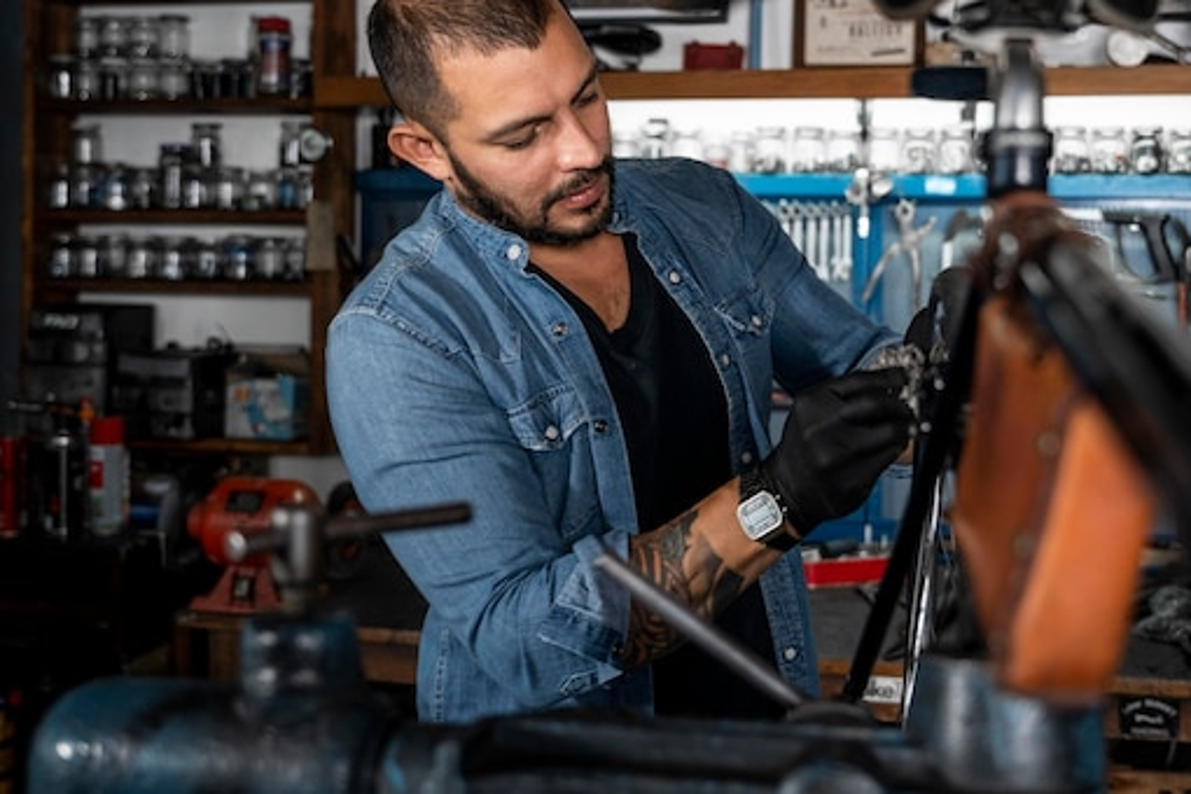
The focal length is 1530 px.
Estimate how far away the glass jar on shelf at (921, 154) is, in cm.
474.6
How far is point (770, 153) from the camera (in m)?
4.836
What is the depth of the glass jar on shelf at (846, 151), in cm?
486.7
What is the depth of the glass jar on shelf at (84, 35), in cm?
551.2
